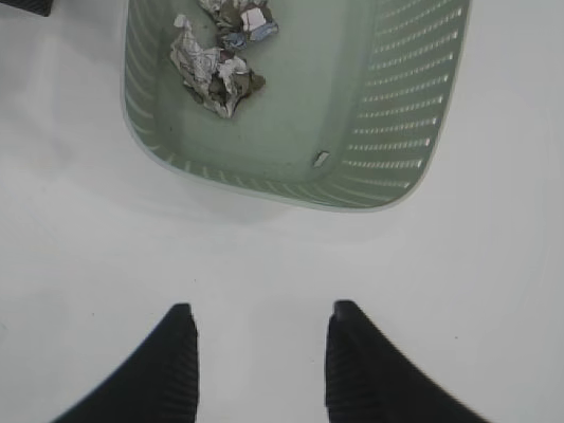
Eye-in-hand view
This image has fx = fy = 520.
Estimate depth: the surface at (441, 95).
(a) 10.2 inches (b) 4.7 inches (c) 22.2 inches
a
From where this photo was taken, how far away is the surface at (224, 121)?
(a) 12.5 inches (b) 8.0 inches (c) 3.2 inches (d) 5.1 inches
a
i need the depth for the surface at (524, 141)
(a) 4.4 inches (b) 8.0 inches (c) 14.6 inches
c
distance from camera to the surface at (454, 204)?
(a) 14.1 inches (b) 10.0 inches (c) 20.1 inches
a
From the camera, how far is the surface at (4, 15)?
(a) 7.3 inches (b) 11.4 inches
b
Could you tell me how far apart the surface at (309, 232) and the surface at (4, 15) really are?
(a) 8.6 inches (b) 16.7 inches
a
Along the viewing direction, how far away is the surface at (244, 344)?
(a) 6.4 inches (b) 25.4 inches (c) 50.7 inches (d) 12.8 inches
d
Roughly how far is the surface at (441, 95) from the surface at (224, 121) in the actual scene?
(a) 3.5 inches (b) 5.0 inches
b
